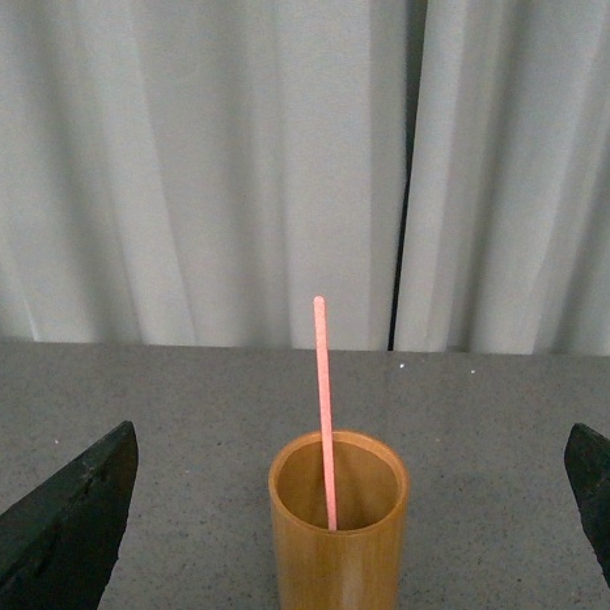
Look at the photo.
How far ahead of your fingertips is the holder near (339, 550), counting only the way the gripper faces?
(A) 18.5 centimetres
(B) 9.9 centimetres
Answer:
(B) 9.9 centimetres
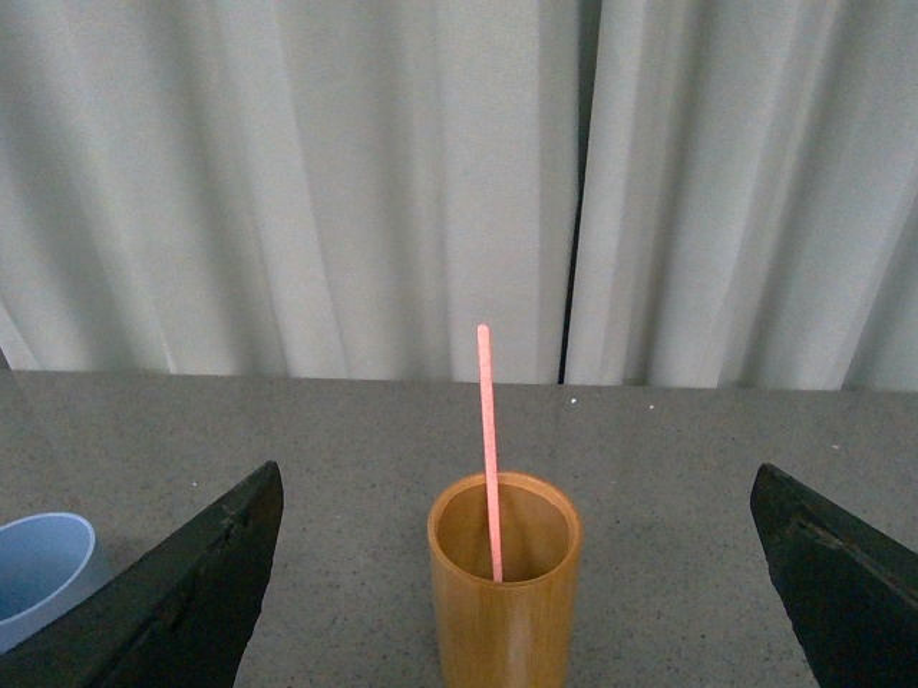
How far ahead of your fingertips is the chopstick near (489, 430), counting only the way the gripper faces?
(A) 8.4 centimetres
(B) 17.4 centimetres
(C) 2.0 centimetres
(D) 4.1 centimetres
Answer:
(B) 17.4 centimetres
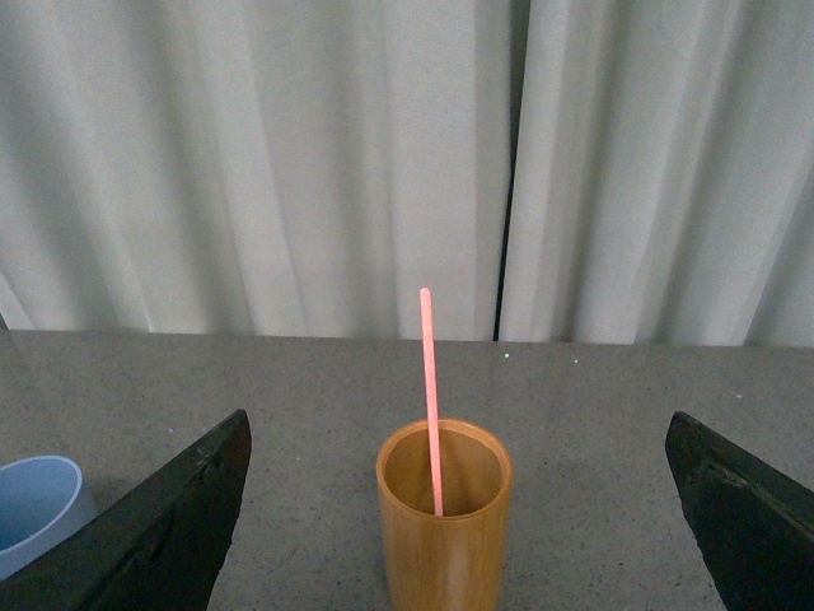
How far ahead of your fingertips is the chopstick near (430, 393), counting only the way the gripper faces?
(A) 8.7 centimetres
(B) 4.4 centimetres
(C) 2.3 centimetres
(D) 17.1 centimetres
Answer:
(D) 17.1 centimetres
